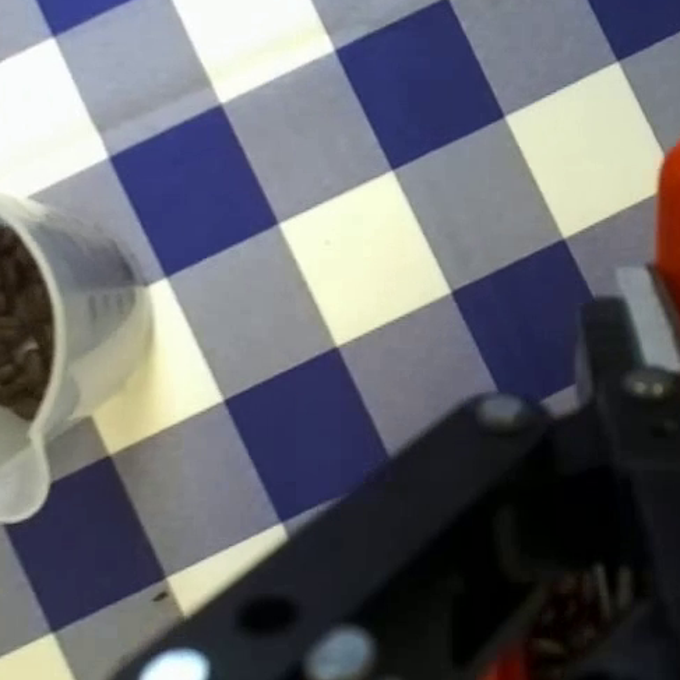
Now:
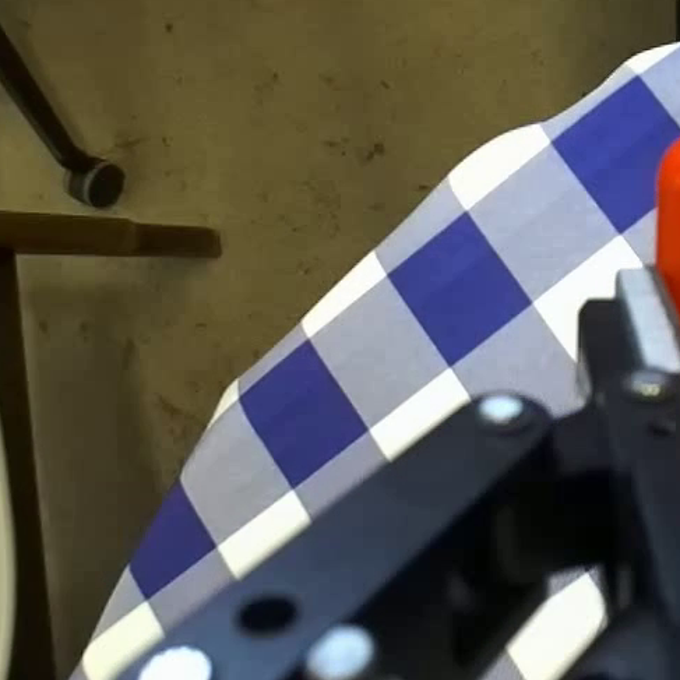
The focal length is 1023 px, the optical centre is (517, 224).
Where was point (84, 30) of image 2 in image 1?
out of view
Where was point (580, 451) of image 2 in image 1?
on the gripper
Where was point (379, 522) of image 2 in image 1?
on the gripper
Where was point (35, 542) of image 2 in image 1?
out of view
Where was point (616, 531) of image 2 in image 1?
on the gripper
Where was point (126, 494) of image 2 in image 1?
out of view
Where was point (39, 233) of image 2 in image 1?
out of view
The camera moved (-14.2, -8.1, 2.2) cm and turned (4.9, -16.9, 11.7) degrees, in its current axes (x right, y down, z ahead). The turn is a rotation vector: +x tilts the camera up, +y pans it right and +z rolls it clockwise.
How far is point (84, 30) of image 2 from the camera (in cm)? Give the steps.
In image 1: out of view, so can't triangulate
Depth ~ 140.8 cm
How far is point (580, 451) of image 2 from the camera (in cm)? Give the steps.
In image 1: it moves with the camera, so can't triangulate
Depth ~ 11.9 cm
